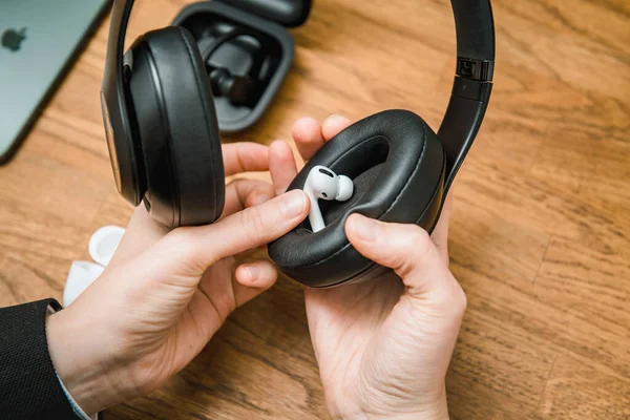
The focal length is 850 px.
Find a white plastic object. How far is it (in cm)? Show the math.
Location: (92, 269)
Opposite edges: (63, 305), (117, 226)
Apparent span = √((117 - 63)² + (305 - 226)²) = 96 px
True span ≈ 5.3 cm
Depth = focal length · true span / apparent span = 850 · 5.3 / 96 = 46.9 cm
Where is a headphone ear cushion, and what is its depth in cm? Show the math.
Location: (176, 129)
Opposite edges: (164, 28), (191, 224)
Apparent span = √((191 - 164)² + (224 - 28)²) = 198 px
True span ≈ 7.9 cm
Depth = focal length · true span / apparent span = 850 · 7.9 / 198 = 33.9 cm
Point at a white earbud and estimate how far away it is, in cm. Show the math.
Location: (326, 191)
Opposite edges: (311, 227), (333, 172)
Apparent span = √((333 - 311)² + (227 - 172)²) = 59 px
True span ≈ 2.7 cm
Depth = focal length · true span / apparent span = 850 · 2.7 / 59 = 38.9 cm
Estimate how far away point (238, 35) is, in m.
0.514
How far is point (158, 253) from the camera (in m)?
0.388
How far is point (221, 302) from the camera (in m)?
0.443
